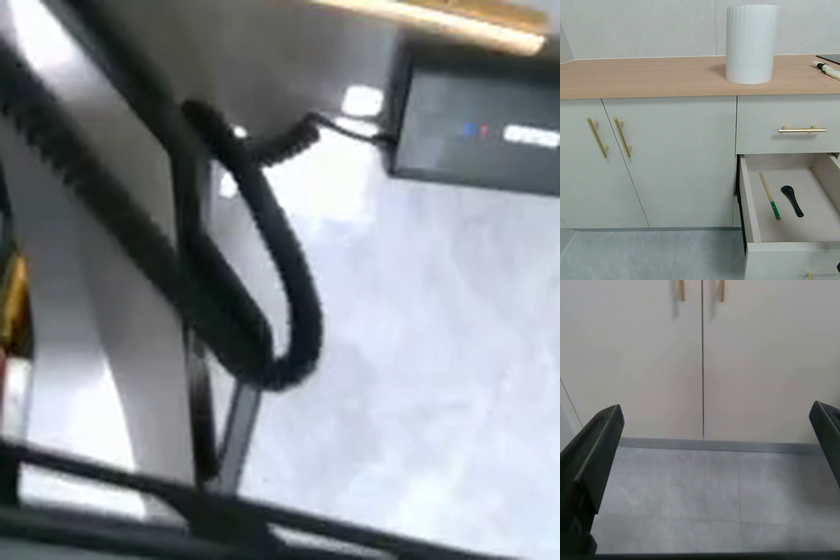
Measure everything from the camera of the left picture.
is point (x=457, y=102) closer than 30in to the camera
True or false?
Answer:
true
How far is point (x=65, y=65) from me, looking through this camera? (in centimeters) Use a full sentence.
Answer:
The distance between the lens and point (x=65, y=65) is 37.6cm.
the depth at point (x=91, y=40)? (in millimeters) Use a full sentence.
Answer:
From the lens, point (x=91, y=40) is about 378mm away.
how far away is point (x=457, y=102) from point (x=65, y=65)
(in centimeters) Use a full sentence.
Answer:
A straight line from point (x=65, y=65) to point (x=457, y=102) would be 29.0cm long.
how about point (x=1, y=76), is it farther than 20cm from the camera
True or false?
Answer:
true
